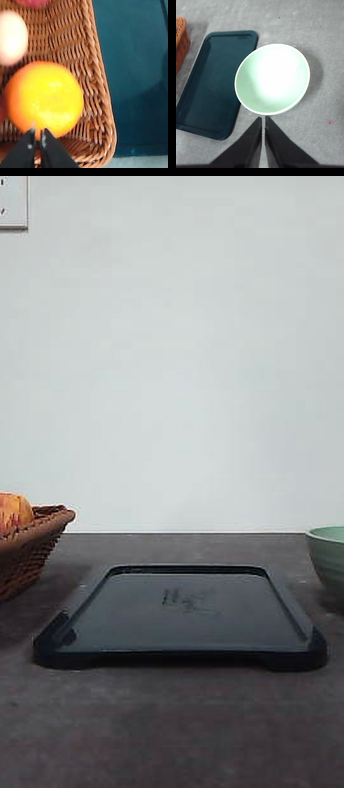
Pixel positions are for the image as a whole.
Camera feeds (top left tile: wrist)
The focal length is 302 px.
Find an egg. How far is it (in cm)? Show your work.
Pixel: (6, 37)
Opposite edges: (7, 10), (7, 66)
Size in the image = 66 − 10 = 56 px
True size ≈ 6.0 cm
Depth = focal length × true size ÷ size in the image = 302 × 6.0 ÷ 56 = 32.4 cm
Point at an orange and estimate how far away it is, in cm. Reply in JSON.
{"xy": [43, 98], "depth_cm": 27.0}
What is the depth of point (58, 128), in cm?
27.3
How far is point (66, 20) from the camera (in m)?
0.36
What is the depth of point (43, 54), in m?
0.36
